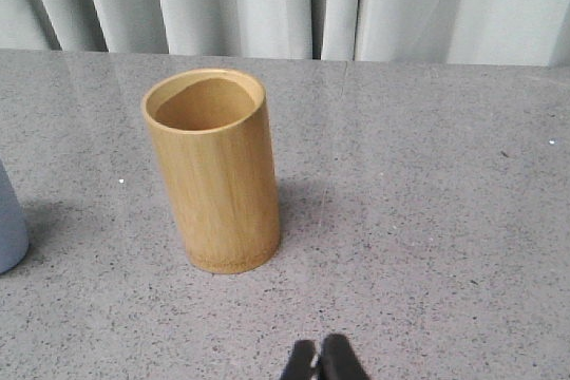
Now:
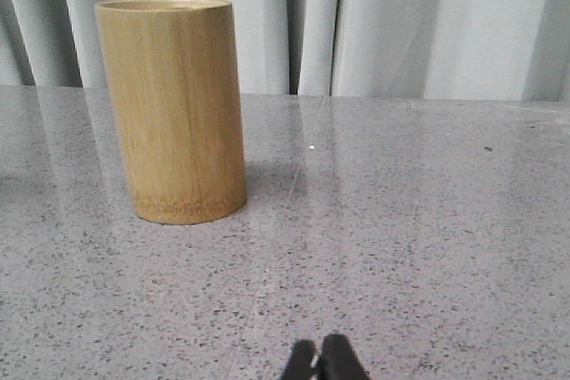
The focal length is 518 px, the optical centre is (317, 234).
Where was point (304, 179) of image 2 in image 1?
[330, 207]
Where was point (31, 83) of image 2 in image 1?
[57, 47]
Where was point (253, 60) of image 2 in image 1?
[276, 23]
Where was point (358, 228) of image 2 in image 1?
[378, 277]
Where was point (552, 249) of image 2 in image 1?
[543, 307]
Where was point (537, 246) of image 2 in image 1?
[531, 302]
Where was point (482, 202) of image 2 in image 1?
[491, 238]
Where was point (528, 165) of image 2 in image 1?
[539, 180]
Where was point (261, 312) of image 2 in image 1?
out of view
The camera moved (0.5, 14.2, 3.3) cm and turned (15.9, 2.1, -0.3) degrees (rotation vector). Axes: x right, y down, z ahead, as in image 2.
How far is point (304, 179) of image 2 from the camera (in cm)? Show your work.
Same point in image 1: (330, 207)
Lens distortion: small
Corrected for the turn = (330, 207) rotated by (-15.9, -2.1, 0.3) degrees = (311, 353)
Shift in y = 353 − 179 = 174 px
Pixels from centre = 353 − 234 = 119 px
Depth = (focal length × move down − pixels from centre × move ahead) ÷ shift = (518 × 14.2 − 119 × 3.3) ÷ 174 = (7355.6 − 392.7) ÷ 174 = 6962.9 ÷ 174 = 40.0 cm
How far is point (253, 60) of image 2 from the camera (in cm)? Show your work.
Same point in image 1: (276, 23)
Lens distortion: small
Corrected for the turn = (276, 23) rotated by (-15.9, -2.1, 0.3) degrees = (261, 177)
Shift in y = 177 − 60 = 117 px
Pixels from centre = 177 − 234 = -57 px
Depth = (focal length × move down − pixels from centre × move ahead) ÷ shift = (518 × 14.2 − (-57) × 3.3) ÷ 117 = (7355.6 − (-188.1)) ÷ 117 = 7543.7 ÷ 117 = 64.5 cm
